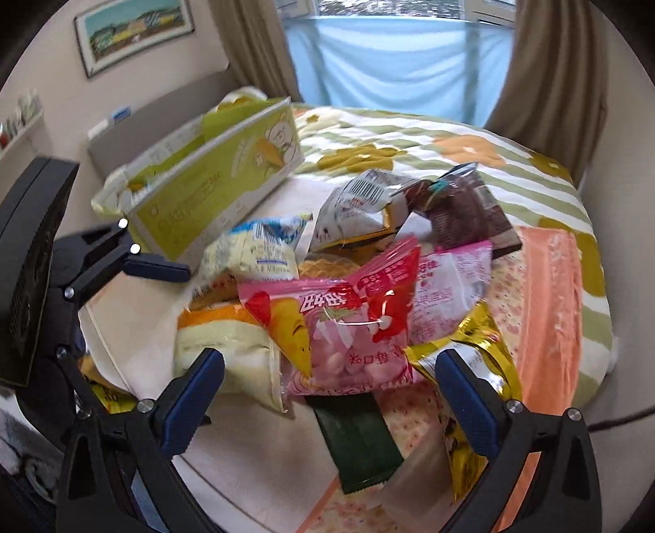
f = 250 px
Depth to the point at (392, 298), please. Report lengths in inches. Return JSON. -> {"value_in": 5.2}
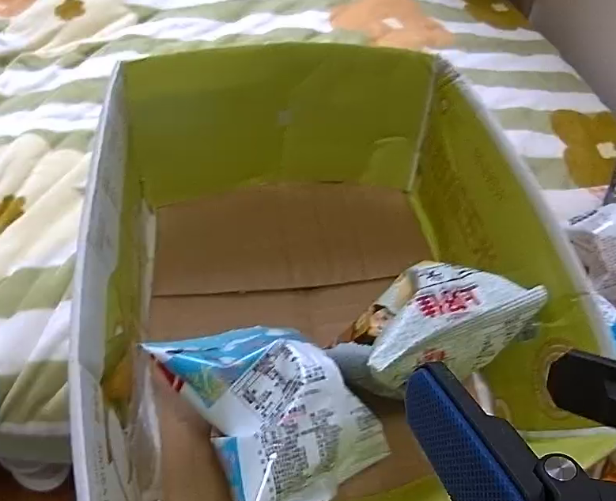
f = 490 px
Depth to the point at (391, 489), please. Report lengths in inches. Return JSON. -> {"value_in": 10.0}
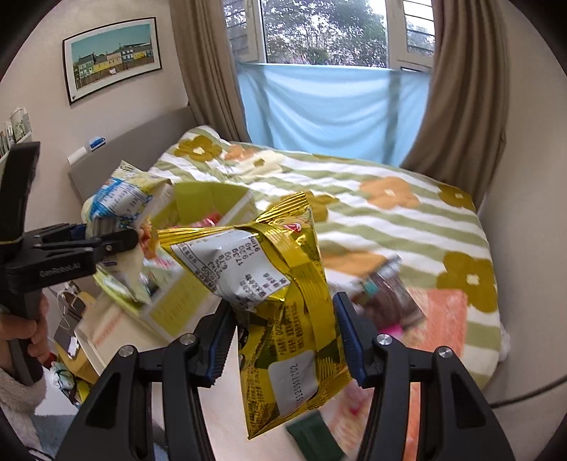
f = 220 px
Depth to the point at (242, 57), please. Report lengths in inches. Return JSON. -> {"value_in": 43.5}
